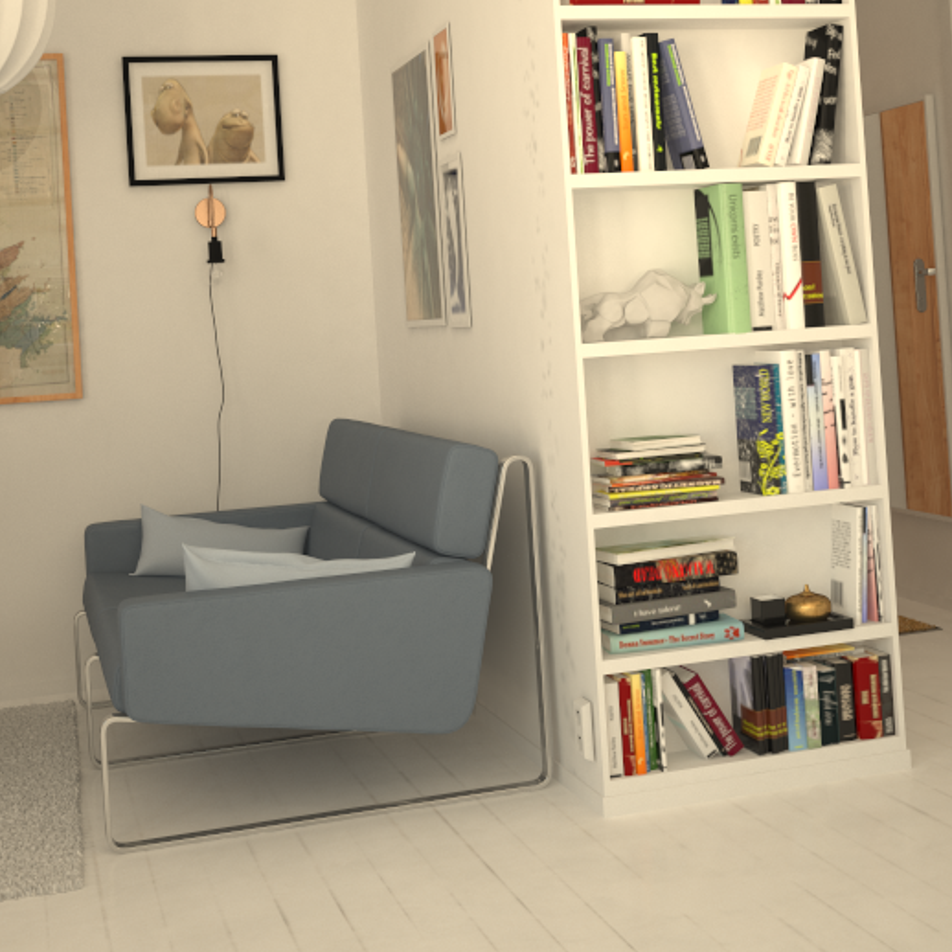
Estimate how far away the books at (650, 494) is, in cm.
354.7
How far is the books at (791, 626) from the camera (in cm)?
358.7
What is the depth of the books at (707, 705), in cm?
356.2
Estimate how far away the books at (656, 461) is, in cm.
354.7
